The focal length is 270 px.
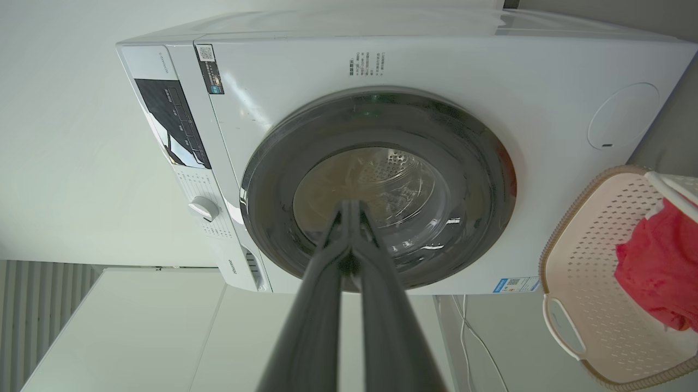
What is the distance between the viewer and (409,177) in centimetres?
53.2

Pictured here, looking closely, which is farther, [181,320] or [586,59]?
[181,320]

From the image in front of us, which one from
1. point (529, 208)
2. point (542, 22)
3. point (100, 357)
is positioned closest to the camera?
point (542, 22)

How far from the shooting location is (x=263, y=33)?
362 mm

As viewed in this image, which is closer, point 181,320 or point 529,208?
point 529,208

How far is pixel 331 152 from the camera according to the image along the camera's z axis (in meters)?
0.43

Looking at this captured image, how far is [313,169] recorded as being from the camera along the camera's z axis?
1.568ft

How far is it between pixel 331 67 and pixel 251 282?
1.858 feet

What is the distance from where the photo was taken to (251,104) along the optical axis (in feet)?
1.31

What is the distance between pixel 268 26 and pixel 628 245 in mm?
715

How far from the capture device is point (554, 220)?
1.795ft

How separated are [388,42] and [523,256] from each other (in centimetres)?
56.7

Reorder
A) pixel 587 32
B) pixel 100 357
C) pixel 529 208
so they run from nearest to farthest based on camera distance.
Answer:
pixel 587 32
pixel 529 208
pixel 100 357

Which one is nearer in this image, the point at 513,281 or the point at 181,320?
the point at 513,281

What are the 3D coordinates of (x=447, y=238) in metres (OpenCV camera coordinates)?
(0.209, 0.091, 0.557)

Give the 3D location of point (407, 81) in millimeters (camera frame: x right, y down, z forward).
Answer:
(84, -158, 377)

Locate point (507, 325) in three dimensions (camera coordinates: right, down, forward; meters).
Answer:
(0.550, 0.450, 0.908)

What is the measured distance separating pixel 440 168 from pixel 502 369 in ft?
3.00

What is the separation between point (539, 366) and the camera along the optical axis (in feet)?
2.44

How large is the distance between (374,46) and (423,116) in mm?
114

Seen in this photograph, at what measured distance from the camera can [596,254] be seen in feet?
1.63

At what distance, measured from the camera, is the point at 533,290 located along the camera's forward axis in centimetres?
71.9

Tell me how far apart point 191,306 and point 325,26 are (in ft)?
4.89
